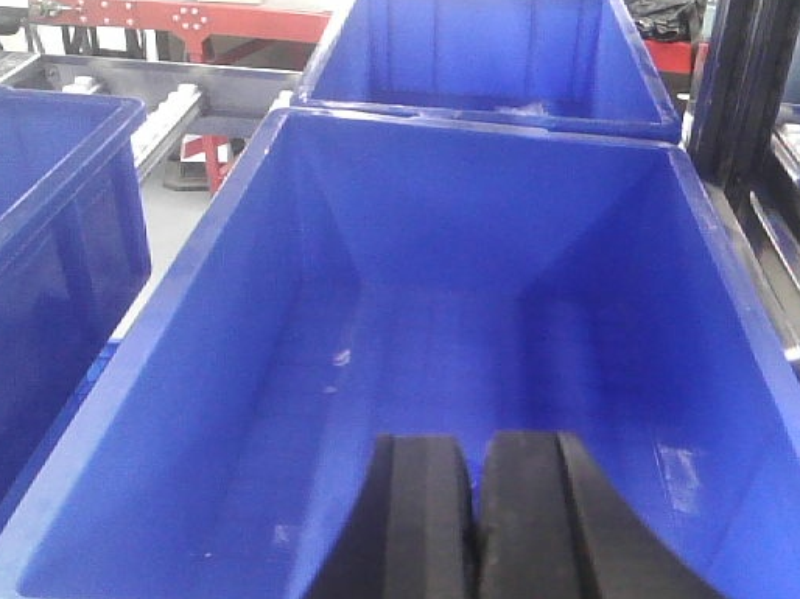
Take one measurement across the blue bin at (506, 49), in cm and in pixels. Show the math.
Actual span ≈ 35.4 cm
Endpoints: (325, 32), (653, 64)
Span in the image = sqrt((653 - 325)^2 + (64 - 32)^2) = 330 px
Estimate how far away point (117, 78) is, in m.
1.138
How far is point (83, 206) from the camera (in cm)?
57.9
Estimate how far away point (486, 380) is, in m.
0.644
